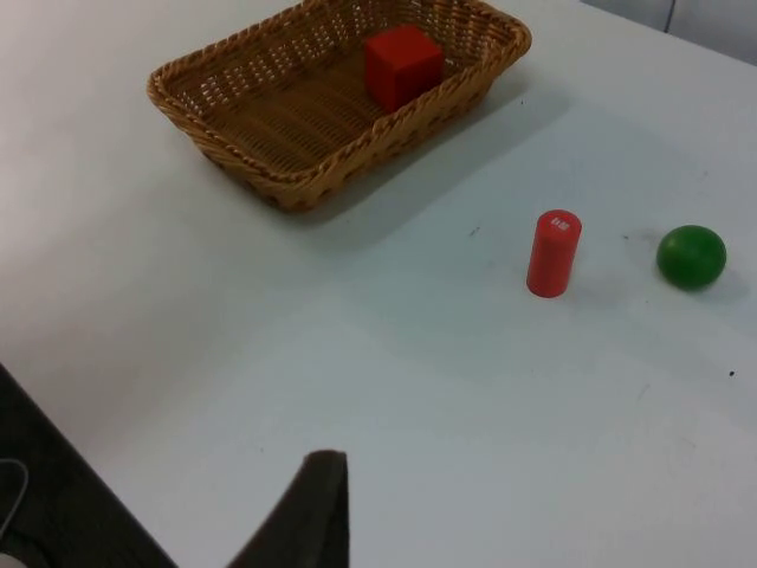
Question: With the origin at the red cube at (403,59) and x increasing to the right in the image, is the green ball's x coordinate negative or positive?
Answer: positive

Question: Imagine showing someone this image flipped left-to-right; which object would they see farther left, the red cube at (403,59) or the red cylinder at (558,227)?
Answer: the red cylinder

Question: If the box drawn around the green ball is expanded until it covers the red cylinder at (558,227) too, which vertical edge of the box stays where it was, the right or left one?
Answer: right

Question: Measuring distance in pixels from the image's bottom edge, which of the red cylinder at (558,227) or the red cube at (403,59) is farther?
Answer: the red cube

